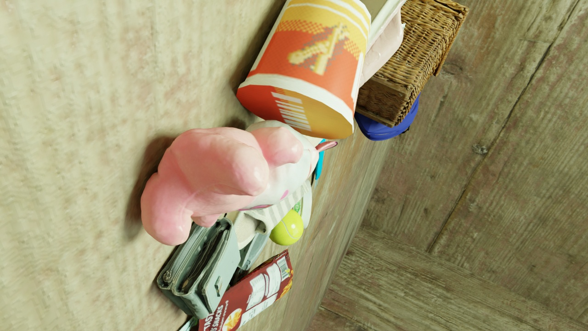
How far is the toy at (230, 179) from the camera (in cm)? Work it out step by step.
Edges: (144, 227), (297, 138)
True size ≈ 17.3 cm
Apparent size = √((297 − 144)² + (227 − 138)²) = 177 px
Focal length ≈ 420 px
Distance = focal length × true size / apparent size = 420 × 17.3 / 177 = 41.1 cm
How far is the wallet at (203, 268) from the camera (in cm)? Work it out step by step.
Edges: (231, 221), (173, 302)
True size ≈ 11.7 cm
Apparent size = √((231 − 173)² + (302 − 221)²) = 100 px
Distance = focal length × true size / apparent size = 420 × 11.7 / 100 = 49.1 cm
